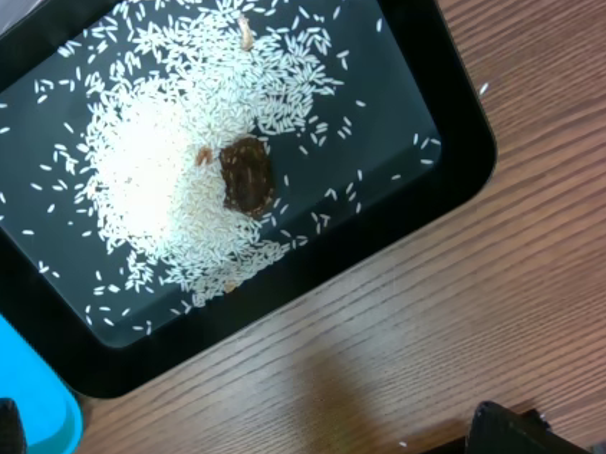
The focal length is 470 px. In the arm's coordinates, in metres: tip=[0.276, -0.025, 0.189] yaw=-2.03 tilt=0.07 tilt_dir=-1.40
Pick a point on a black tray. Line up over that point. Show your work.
Black tray: at (105, 359)
Going straight down, the gripper lands at: (227, 194)
Offset right in the picture ≈ -0.081 m
Offset up in the picture ≈ -0.111 m
Picture right, in the arm's axes = (cos(yaw), sin(yaw)) = (cos(-2.03), sin(-2.03)) = (-0.443, -0.896)
Picture up, in the arm's axes = (-sin(yaw), cos(yaw)) = (0.896, -0.443)
Move = offset right × picture right + offset up × picture up = -0.081 × (-0.443, -0.896) + (-0.111) × (0.896, -0.443) = (-0.064, 0.122) m
Target = tip + move = (0.276, -0.025) + (-0.064, 0.122) = (0.212, 0.097) m
Length of the move = √((-0.064)² + 0.122²) = 0.138 m
Lined up already (within 0.02 m)? 0.138 ≥ 0.02, so no
